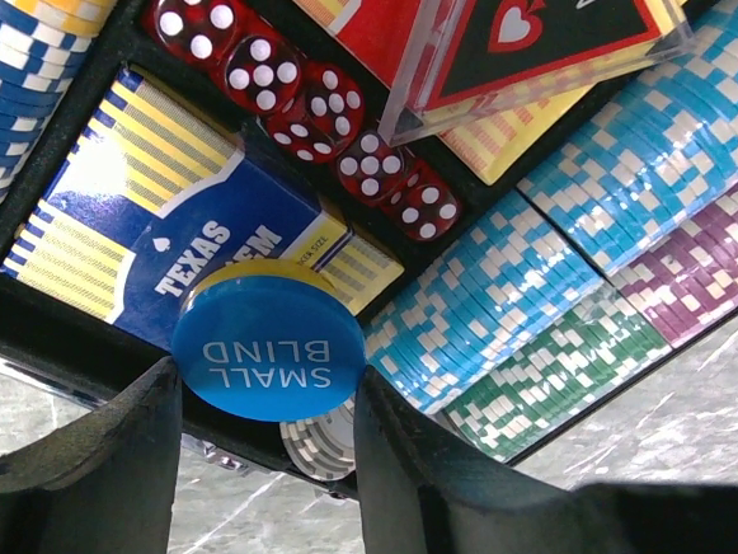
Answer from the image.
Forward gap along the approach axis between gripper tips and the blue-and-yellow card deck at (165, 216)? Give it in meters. 0.025 meters
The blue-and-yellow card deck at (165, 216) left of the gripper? yes
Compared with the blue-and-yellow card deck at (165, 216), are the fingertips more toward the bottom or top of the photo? bottom
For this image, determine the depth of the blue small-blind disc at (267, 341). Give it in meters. 0.134 meters
